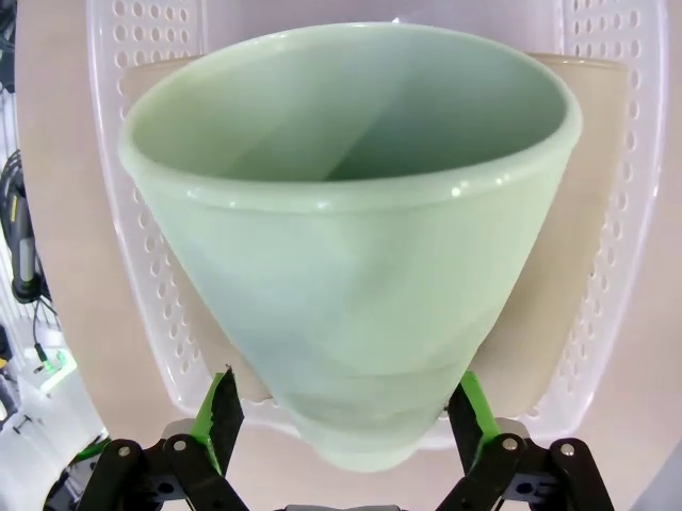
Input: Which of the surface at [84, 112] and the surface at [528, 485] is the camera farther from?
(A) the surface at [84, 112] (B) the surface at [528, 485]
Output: (A) the surface at [84, 112]
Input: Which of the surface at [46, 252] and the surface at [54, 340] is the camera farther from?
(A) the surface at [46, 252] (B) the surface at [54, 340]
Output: (B) the surface at [54, 340]
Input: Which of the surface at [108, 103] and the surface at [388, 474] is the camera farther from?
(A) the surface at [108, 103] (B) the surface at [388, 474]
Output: (B) the surface at [388, 474]
